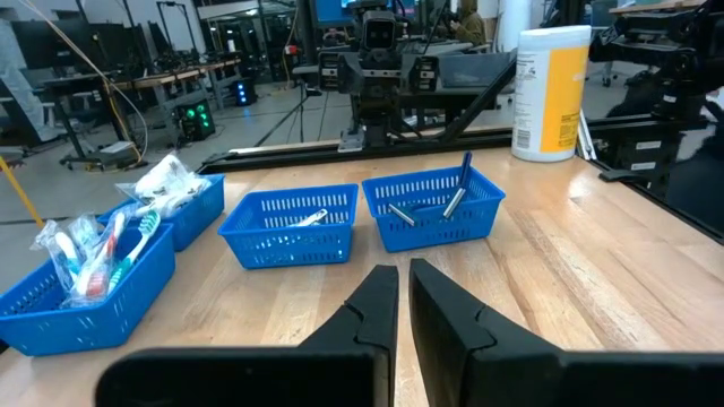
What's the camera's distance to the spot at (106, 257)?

36.8 cm.

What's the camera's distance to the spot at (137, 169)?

384.6 cm.

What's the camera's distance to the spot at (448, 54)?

103.8 cm.

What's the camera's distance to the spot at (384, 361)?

3.9 cm.

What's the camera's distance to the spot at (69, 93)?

384.2 cm.

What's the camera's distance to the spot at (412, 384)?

26.1 cm.

